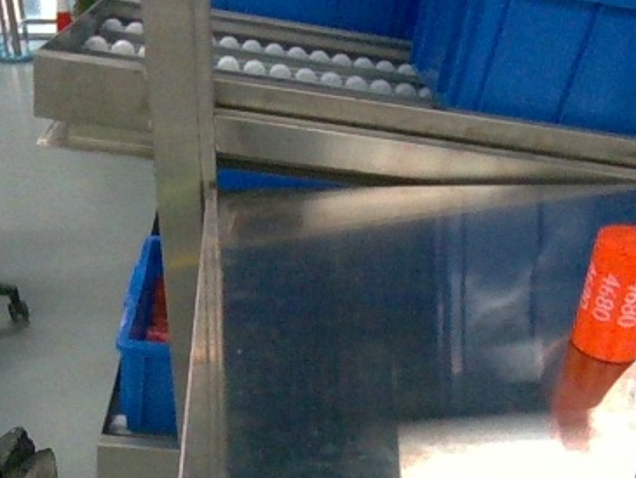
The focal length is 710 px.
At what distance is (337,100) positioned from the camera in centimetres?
79.8

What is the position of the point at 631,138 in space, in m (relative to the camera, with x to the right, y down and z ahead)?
(0.364, -0.116, 0.850)

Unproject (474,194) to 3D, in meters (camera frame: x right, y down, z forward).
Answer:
(0.165, -0.046, 0.764)

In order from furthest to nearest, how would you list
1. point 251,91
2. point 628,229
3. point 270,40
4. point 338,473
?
point 270,40 → point 251,91 → point 628,229 → point 338,473

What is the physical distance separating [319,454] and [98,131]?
0.53 meters

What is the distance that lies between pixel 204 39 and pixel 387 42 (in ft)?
2.01

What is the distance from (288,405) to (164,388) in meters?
0.62

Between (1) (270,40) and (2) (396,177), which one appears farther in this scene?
(1) (270,40)

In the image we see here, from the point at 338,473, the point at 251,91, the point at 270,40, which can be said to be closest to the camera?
the point at 338,473

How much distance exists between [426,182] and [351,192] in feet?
0.32

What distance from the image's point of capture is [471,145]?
2.658ft

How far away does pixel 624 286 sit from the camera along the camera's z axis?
0.46 m

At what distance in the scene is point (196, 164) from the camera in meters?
0.75

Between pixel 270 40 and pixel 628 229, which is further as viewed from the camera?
pixel 270 40

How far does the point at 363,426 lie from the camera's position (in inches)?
16.58

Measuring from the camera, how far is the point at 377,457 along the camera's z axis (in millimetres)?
396

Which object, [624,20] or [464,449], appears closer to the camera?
[464,449]

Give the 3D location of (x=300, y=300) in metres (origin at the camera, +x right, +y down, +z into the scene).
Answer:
(-0.015, 0.049, 0.553)

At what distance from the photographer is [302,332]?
0.51 metres

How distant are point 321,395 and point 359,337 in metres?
0.07

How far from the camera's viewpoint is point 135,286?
111.0cm

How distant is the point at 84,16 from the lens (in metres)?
1.02

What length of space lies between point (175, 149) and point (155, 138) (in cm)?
2.2
